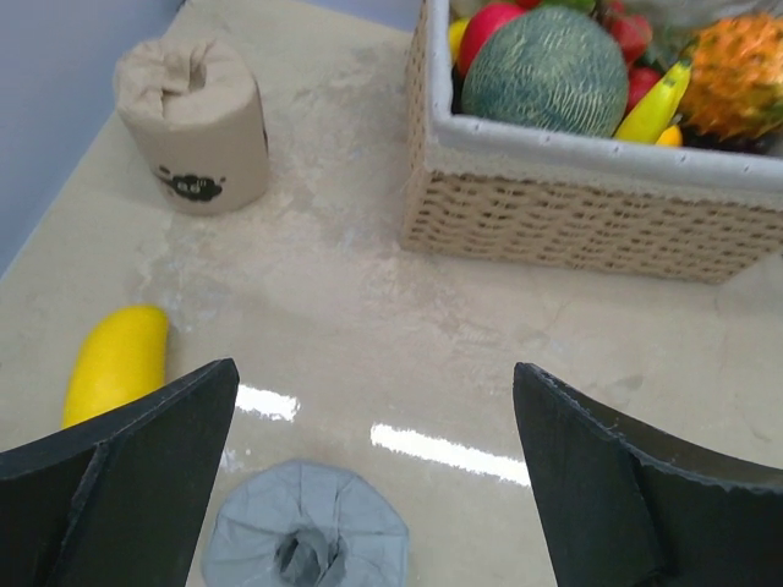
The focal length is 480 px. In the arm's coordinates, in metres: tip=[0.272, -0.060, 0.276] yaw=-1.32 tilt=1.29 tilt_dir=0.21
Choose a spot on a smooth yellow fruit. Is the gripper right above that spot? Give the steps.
Smooth yellow fruit: pixel (116, 360)
Going straight down, the gripper lands at: (342, 468)
Gap right in the picture ≈ -0.166 m
Gap up in the picture ≈ 0.065 m
Picture right, in the arm's axes = (cos(yaw), sin(yaw)) = (cos(-1.32), sin(-1.32)) = (0.248, -0.969)
Picture up, in the arm's axes = (-sin(yaw), cos(yaw)) = (0.969, 0.248)
Move = gap right × picture right + gap up × picture up = -0.166 × (0.248, -0.969) + 0.065 × (0.969, 0.248) = (0.022, 0.177) m
Goal = tip + move = (0.272, -0.060) + (0.022, 0.177) = (0.294, 0.117) m
Distance to move = √(0.022² + 0.177²) = 0.178 m
Lined up (within 0.02 m)? 0.178 ≥ 0.02, so no
